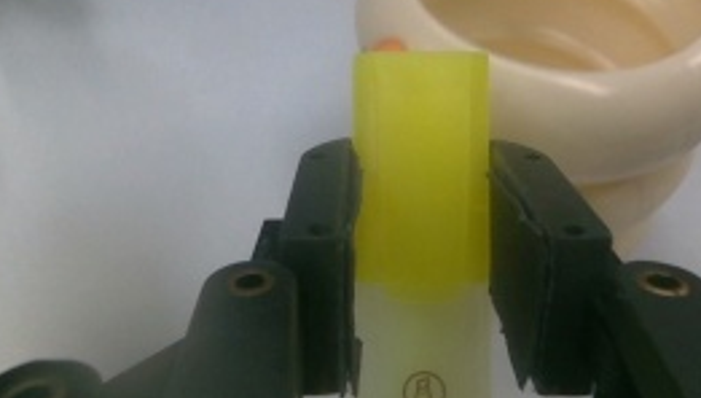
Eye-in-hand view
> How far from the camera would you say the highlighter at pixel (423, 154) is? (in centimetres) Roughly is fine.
8 centimetres
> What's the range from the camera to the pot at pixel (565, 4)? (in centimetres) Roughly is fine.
19 centimetres
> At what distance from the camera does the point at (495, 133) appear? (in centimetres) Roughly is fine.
13 centimetres
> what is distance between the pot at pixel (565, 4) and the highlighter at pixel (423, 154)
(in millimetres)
135 millimetres
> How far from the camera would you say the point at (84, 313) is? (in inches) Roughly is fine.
8 inches
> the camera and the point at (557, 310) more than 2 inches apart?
yep
